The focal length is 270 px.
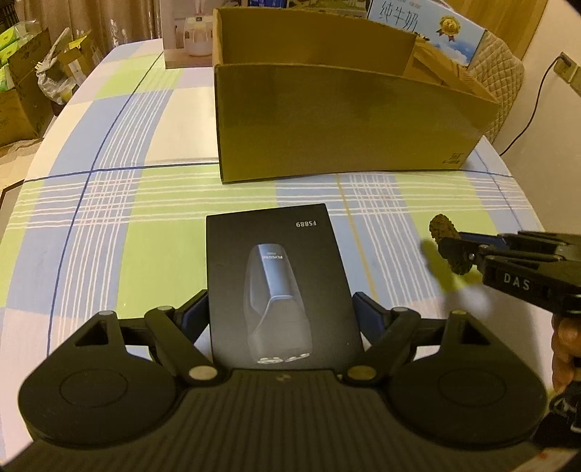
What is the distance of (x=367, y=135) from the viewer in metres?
0.247

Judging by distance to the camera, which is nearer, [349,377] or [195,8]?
[349,377]

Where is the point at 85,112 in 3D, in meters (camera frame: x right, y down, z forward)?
(-0.313, -0.187, 0.312)

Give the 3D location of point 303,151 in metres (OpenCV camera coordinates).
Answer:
(0.019, -0.076, 0.251)

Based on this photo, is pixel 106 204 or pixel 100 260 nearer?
pixel 100 260

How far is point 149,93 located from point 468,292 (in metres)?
0.503

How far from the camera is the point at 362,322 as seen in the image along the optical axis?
12.7 cm

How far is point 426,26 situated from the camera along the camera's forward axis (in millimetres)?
395

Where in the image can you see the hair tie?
(445, 232)

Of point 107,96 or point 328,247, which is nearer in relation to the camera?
point 328,247

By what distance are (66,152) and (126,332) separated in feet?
1.087

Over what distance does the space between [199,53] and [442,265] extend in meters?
0.478

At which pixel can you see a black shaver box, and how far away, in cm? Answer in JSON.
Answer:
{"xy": [275, 275], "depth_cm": 14.3}

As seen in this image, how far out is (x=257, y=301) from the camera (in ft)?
0.447

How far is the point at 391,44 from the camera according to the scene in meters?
0.344

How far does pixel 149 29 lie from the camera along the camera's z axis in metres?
1.017

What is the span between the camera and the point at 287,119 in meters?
0.213

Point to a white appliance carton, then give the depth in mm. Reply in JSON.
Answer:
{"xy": [187, 32], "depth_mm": 338}

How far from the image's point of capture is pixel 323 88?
190 millimetres

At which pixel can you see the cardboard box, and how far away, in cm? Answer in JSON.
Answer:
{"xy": [345, 120], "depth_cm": 22.4}

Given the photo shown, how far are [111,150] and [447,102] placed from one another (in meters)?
0.386
